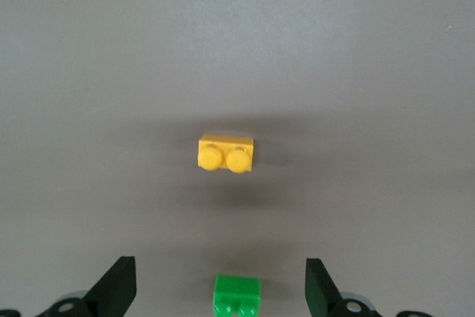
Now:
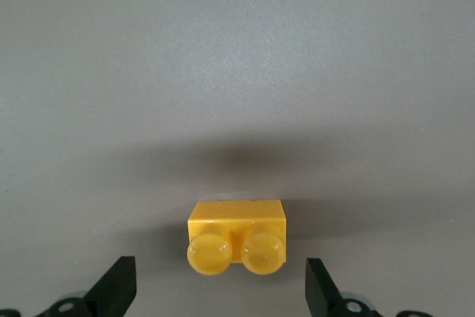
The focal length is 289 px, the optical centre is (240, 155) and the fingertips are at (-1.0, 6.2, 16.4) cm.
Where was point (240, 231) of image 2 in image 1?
[227, 149]
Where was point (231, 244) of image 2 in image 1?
[221, 156]
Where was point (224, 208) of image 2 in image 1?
[220, 137]
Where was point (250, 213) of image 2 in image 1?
[234, 141]
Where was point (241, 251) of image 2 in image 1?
[227, 159]
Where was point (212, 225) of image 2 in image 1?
[212, 144]
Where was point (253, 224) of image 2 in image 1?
[235, 147]
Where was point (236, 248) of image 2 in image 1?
[224, 158]
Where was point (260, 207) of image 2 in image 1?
[240, 139]
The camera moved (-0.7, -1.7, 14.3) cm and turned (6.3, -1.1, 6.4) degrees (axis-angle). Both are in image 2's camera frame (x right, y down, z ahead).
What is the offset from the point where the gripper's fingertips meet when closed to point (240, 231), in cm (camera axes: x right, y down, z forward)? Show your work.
Match in image 1: (227, 149)
Lens distortion: small
With the camera's turn undone = (227, 149) rotated by (-6.3, 1.1, -6.4) degrees = (234, 182)
Parallax in y = 182 - 231 = -49 px
Pixels from centre = 182 - 155 = 27 px
Depth = (focal length * move down - pixels from centre * move ahead) / parallax = (289 * (-1.7) - 27 * 14.3) / (-49) = (-491.3 - 386.1) / (-49) = -877.4 / (-49) = 17.9 cm
Right of the camera = (x - centre x) * depth / focal length = (240 - 240) * 17.9 / 289 = 0.0 cm
Down from the camera = (y - centre y) * depth / focal length = (231 - 155) * 17.9 / 289 = 4.7 cm
Offset = (right, down, depth) - fingertips = (0.0, 4.7, 17.9) - (-1.0, 6.2, 16.4) = (1.0, -1.5, 1.5) cm
Would closing now pinch that exact spot? no
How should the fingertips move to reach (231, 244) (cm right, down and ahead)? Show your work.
Match in image 1: (221, 156)
Lens distortion: small
With the camera's turn undone = (221, 156) rotated by (-6.3, 1.1, -6.4) degrees = (228, 190)
Parallax in y = 190 - 244 = -54 px
Pixels from centre = 190 - 155 = 35 px
Depth = (focal length * move down - pixels from centre * move ahead) / parallax = (289 * (-1.7) - 35 * 14.3) / (-54) = (-491.3 - 500.5) / (-54) = -991.8 / (-54) = 18.4 cm
Right of the camera = (x - centre x) * depth / focal length = (231 - 240) * 18.4 / 289 = -0.6 cm
Down from the camera = (y - centre y) * depth / focal length = (244 - 155) * 18.4 / 289 = 5.7 cm
Offset = (right, down, depth) - fingertips = (-0.6, 5.7, 18.4) - (-1.0, 6.2, 16.4) = (0.4, -0.5, 2.0) cm
Would closing now pinch that exact spot? no
